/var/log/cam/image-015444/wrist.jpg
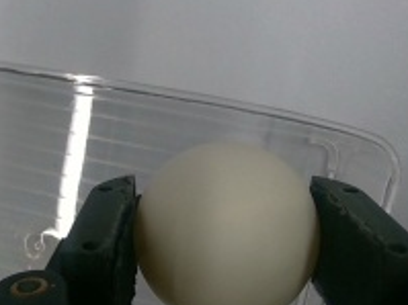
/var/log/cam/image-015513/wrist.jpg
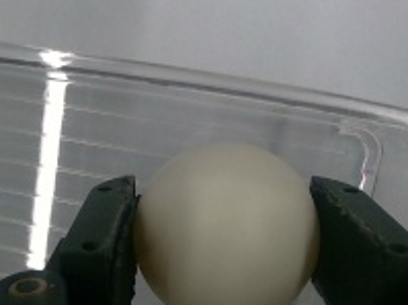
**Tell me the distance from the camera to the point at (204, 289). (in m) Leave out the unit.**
0.075

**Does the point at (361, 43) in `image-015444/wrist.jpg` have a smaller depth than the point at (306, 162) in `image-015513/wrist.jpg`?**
No.

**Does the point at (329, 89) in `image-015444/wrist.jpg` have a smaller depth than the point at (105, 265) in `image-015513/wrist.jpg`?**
No.

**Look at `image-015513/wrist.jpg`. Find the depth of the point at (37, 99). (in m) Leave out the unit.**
0.149

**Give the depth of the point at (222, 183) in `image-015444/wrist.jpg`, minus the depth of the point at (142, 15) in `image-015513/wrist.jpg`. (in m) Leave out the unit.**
-0.064

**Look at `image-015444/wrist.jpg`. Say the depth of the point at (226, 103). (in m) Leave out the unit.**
0.204

